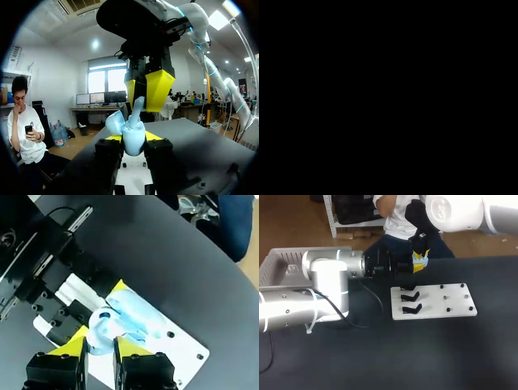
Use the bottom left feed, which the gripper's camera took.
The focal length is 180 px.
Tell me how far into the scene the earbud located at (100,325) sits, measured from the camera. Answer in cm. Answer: 11.7 centimeters
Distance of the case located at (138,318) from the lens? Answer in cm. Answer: 12.5 centimeters
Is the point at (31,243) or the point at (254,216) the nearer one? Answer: the point at (31,243)
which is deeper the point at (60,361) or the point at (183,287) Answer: the point at (183,287)
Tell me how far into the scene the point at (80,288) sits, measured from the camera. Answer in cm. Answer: 29.8 centimeters
